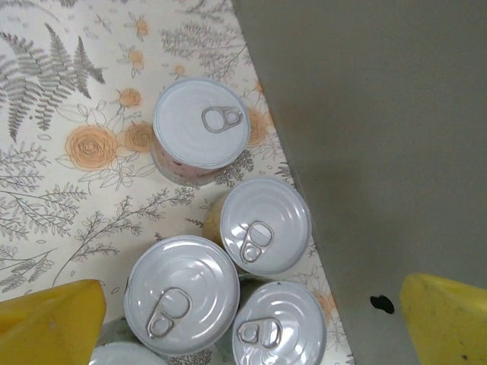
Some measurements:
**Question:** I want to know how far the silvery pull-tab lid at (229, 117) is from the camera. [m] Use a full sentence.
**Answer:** The silvery pull-tab lid at (229, 117) appears at a camera distance of 0.234 m.

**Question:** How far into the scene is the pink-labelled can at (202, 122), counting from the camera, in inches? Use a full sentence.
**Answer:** The pink-labelled can at (202, 122) is at a depth of 8.9 in.

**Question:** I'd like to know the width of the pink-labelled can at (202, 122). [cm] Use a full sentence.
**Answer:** Side to side, the width of the pink-labelled can at (202, 122) is about 7.2 cm.

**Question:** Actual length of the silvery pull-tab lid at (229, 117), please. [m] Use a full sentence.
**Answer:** Physically, the silvery pull-tab lid at (229, 117) is about 0.031 m in length.

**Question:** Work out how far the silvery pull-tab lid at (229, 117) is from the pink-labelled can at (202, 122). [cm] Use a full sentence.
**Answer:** The distance from the silvery pull-tab lid at (229, 117) to the pink-labelled can at (202, 122) is 2.3 cm.

